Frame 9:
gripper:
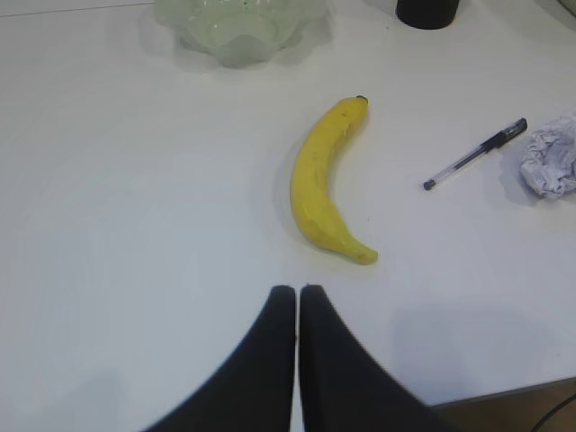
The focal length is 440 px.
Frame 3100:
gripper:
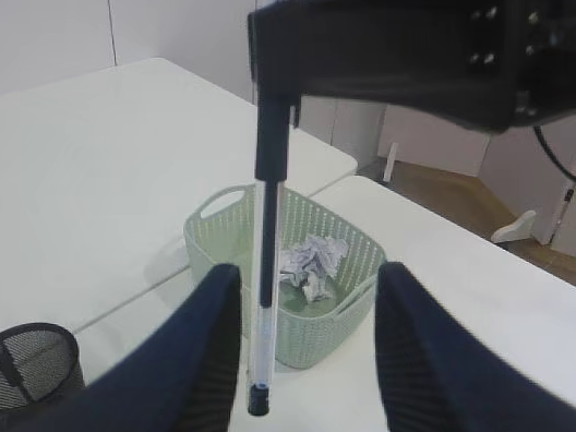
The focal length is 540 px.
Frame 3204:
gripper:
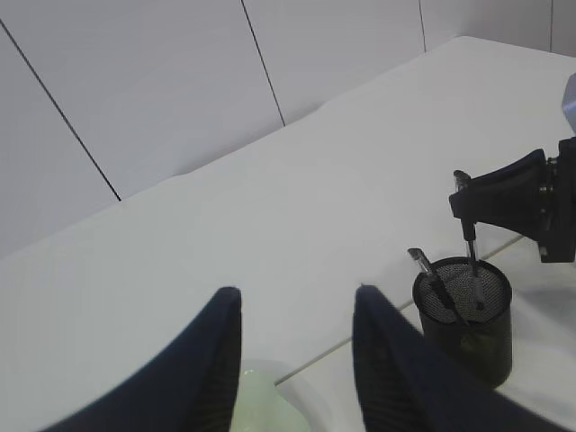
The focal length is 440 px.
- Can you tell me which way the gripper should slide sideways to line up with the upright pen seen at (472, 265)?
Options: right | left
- right
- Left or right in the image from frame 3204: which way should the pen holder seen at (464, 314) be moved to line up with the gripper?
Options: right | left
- left
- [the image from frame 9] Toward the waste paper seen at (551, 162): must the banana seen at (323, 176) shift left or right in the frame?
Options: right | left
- right
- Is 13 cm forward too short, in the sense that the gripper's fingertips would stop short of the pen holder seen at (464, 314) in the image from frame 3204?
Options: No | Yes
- Yes
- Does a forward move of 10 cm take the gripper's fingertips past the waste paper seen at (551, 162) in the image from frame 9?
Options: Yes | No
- No
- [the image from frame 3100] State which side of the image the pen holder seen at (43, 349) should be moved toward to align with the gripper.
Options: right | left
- right
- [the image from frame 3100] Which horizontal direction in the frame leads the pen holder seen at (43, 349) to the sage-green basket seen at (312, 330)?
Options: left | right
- right
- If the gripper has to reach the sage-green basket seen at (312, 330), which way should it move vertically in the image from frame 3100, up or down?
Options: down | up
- down
